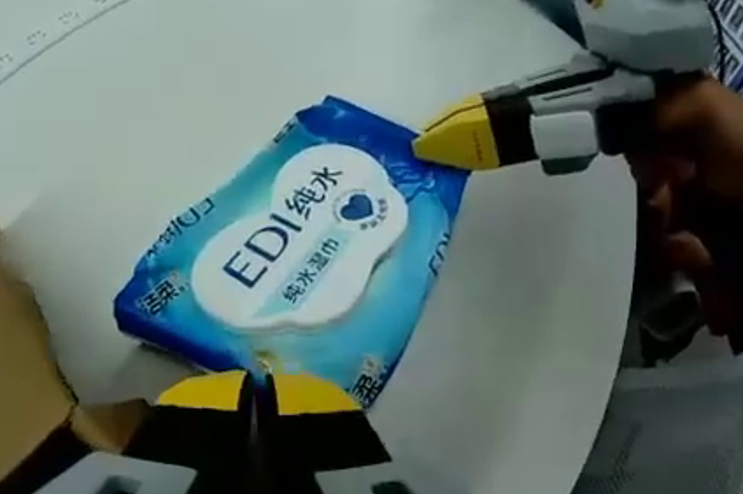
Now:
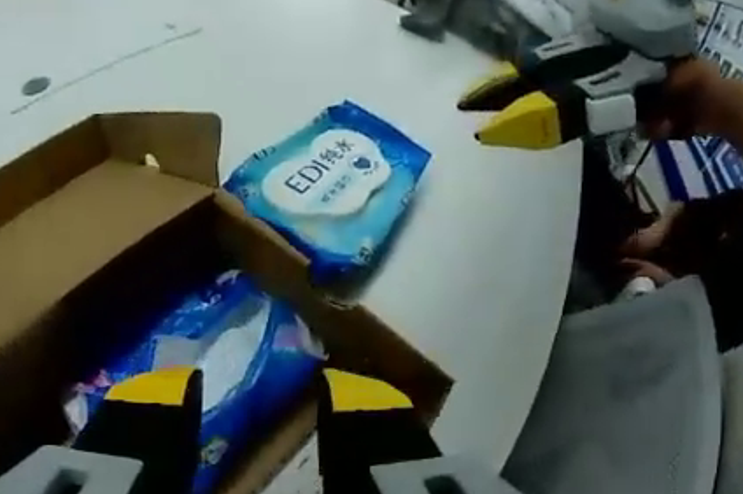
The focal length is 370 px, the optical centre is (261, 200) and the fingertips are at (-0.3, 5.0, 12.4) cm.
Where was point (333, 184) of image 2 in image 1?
[307, 261]
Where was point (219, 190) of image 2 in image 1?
[76, 408]
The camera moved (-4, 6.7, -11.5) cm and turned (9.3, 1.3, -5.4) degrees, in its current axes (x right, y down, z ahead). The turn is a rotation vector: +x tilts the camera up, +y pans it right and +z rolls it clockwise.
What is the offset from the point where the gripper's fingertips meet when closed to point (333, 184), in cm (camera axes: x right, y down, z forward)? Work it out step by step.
Match in image 1: (307, 261)
Lens distortion: small
Corrected for the turn = (307, 261) rotated by (-9.3, -1.3, 5.4) degrees = (291, 329)
Disparity in y = 329 − 184 = 145 px
Pixels from centre = 329 − 200 = 129 px
Depth = (focal length × move down − pixels from centre × move ahead) ÷ disparity = (370 × 6.7 − 129 × (-11.5)) ÷ 145 = (2479 − (-1483.5)) ÷ 145 = 3962.5 ÷ 145 = 27.3 cm
Right of the camera = (x − centre x) × depth ÷ focal length = (333 − 261) × 27.3 ÷ 370 = 5.3 cm
Down from the camera = (y − centre y) × depth ÷ focal length = (184 − 200) × 27.3 ÷ 370 = -1.2 cm
From the fingertips = (right, down, depth) − fingertips = (5.3, -1.2, 27.3) − (-0.3, 5.0, 12.4) = (5.6, -6.2, 14.9) cm
Between the fingers? no
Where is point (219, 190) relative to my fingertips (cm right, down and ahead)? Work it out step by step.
Match in image 1: (76, 408)
Lens distortion: too large to triangulate
Depth ≈ 18.9 cm
Right of the camera = (x − centre x) × depth ÷ focal length = (219 − 261) × 18.9 ÷ 370 = -2.1 cm
Down from the camera = (y − centre y) × depth ÷ focal length = (190 − 200) × 18.9 ÷ 370 = -0.5 cm
From the fingertips = (right, down, depth) − fingertips = (-2.1, -0.5, 18.9) − (-0.3, 5.0, 12.4) = (-1.8, -5.5, 6.5) cm
Between the fingers? no
